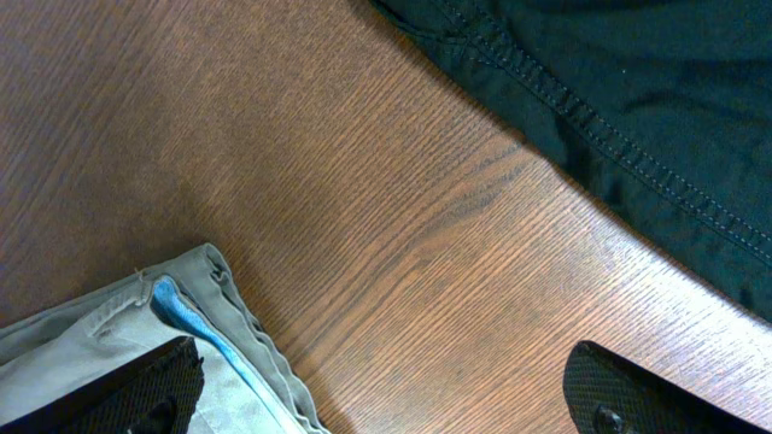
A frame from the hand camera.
the cloth at column 629, row 80 lateral side relative to the gripper: right
forward gap from the gripper tips along the gripper's pointing direction to the cloth at column 629, row 80: 109 millimeters
